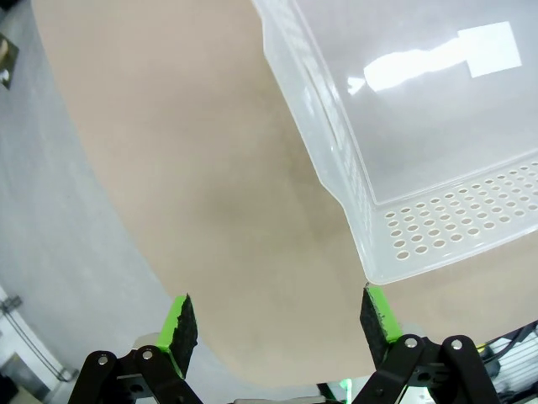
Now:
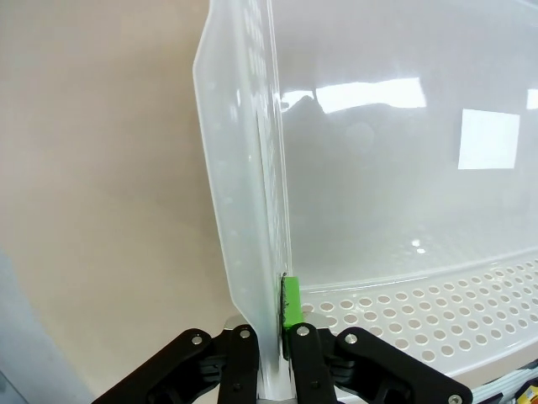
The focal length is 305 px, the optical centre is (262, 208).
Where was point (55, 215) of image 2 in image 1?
[190, 180]
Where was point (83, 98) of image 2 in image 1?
[200, 85]
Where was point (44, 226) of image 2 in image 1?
[181, 193]
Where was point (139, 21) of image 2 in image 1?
[227, 22]
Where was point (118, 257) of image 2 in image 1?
[248, 202]
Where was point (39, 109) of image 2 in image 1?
[163, 102]
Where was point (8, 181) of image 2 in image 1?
[143, 165]
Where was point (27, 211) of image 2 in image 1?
[164, 185]
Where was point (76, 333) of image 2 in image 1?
[214, 286]
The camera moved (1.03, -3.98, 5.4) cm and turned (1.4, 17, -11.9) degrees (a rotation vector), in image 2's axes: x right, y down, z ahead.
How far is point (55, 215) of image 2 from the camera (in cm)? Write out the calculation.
In image 1: (190, 180)
Lens distortion: too large to triangulate
Depth by eye: about 16.2 cm
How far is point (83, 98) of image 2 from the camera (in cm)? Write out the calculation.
In image 1: (200, 85)
Lens distortion: too large to triangulate
Depth by eye: about 13.7 cm
